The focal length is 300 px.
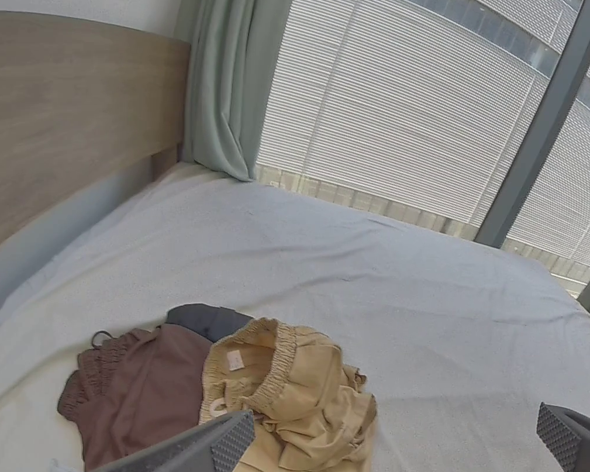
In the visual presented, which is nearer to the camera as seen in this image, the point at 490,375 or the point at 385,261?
the point at 490,375

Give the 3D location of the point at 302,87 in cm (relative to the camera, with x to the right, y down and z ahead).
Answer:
(0.7, -63.6, 126.6)

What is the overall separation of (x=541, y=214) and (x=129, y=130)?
1.92m

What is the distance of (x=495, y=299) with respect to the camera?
882mm

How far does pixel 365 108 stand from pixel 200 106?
0.68 m

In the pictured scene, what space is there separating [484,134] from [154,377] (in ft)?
5.25

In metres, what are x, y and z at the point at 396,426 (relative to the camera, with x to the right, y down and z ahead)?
(0.155, 0.323, 0.434)

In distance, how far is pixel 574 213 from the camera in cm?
129.2

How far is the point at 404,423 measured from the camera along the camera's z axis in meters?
0.44

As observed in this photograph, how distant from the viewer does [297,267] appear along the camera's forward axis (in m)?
0.81

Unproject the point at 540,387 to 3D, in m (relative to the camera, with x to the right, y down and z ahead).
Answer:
(0.580, 0.377, 0.522)

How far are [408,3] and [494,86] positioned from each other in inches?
22.46

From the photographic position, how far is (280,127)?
1.34 m

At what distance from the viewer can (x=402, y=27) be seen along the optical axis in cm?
112.5

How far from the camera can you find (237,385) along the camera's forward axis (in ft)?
1.29

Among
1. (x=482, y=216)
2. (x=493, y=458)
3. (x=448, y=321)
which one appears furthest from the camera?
(x=482, y=216)

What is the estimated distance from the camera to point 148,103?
95.6cm

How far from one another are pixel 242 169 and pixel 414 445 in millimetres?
1153

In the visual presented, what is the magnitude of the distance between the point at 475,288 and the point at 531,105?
1089 mm

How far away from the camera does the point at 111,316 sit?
1.726 ft

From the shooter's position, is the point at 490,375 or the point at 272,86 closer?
the point at 490,375

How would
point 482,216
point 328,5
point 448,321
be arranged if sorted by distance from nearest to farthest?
1. point 448,321
2. point 328,5
3. point 482,216

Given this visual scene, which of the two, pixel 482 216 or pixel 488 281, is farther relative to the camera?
pixel 482 216
